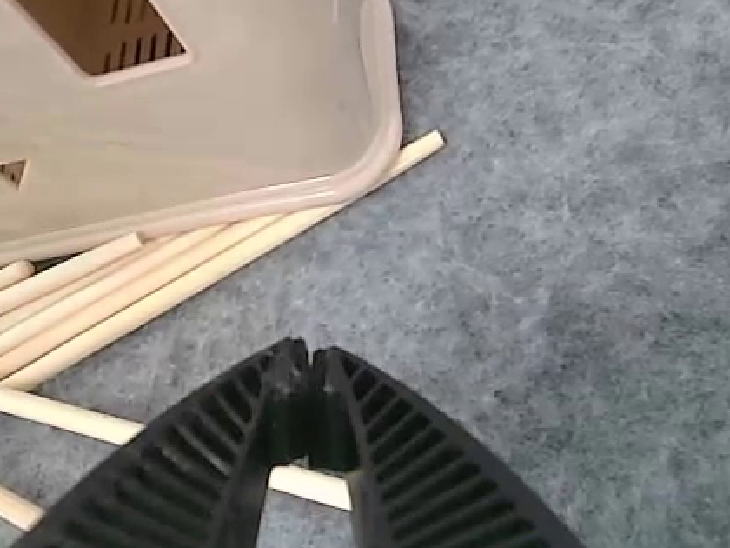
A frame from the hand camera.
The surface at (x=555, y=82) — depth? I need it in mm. ~191 millimetres
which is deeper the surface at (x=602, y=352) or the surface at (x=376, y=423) the surface at (x=602, y=352)
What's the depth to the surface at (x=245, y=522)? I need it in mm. ~101 millimetres
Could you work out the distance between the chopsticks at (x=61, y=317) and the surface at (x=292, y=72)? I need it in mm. ~99 millimetres
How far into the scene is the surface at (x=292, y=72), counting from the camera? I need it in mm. ~146 millimetres
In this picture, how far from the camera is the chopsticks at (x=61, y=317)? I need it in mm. ~203 millimetres
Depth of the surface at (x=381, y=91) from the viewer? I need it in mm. ~195 millimetres
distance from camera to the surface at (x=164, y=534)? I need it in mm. ~90 millimetres
